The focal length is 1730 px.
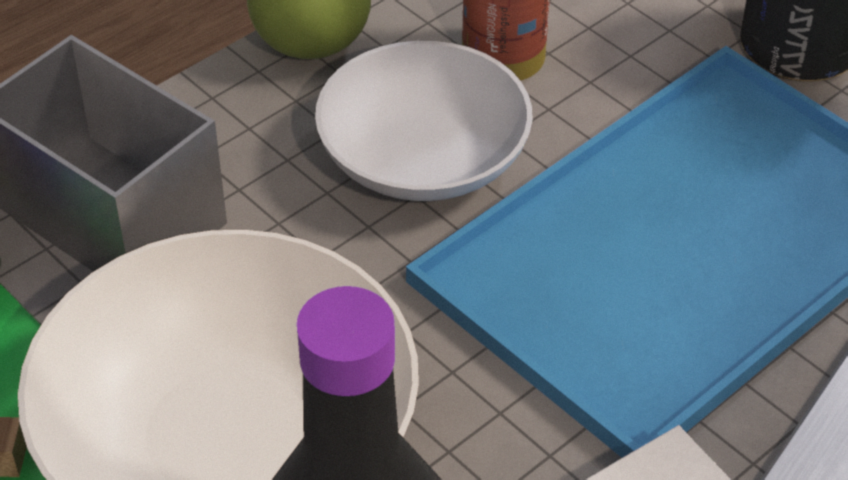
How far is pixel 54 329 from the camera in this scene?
2.818 feet

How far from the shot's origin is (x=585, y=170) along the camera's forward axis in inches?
39.11

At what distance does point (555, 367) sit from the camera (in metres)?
0.896

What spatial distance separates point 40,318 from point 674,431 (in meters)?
0.343

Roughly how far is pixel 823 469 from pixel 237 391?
0.295m

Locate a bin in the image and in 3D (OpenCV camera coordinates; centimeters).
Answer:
(110, 148), at (-18.2, -5.3, 100.2)

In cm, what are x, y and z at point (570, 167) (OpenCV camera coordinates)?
(8.4, -4.2, 99.0)

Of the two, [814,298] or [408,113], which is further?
[408,113]

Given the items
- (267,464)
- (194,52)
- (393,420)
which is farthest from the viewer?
(194,52)

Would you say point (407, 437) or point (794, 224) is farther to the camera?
point (794, 224)

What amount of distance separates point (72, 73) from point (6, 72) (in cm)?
103.9

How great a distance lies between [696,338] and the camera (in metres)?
0.909

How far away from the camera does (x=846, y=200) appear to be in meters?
0.978

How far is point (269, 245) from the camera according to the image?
0.898m

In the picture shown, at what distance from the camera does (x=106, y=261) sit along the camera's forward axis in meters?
0.925

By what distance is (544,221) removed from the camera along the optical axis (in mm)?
966

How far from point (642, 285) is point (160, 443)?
271mm

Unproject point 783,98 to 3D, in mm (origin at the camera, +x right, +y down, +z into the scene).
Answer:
(215, -84, 1032)
